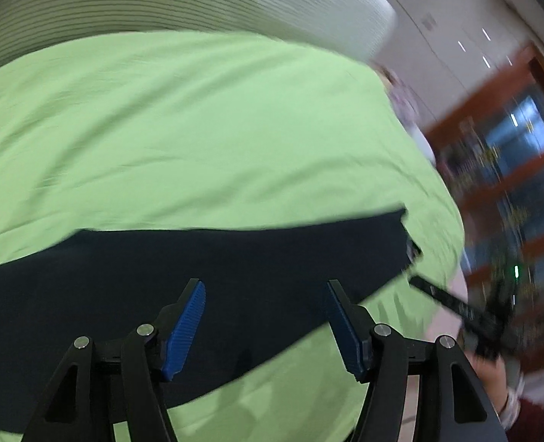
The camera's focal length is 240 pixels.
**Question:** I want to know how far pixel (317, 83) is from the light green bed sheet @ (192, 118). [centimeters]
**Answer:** 34.1 cm

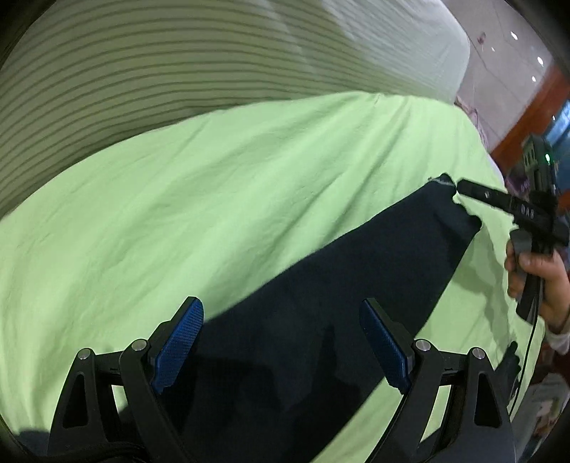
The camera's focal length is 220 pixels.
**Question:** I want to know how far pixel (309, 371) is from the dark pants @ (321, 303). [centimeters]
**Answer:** 5.2 cm

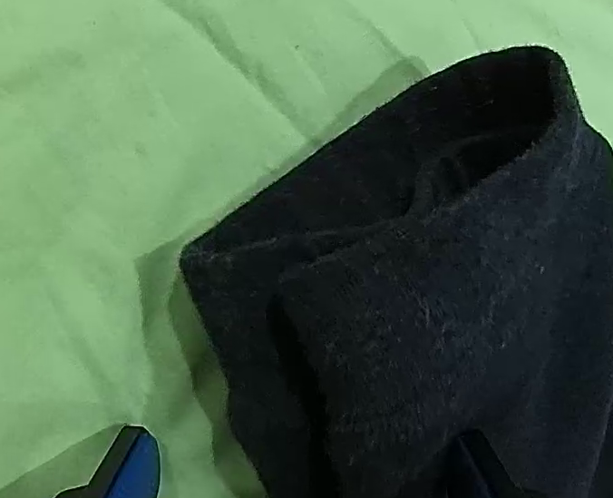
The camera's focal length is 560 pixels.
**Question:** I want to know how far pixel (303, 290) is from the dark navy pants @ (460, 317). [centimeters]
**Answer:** 3.3 cm

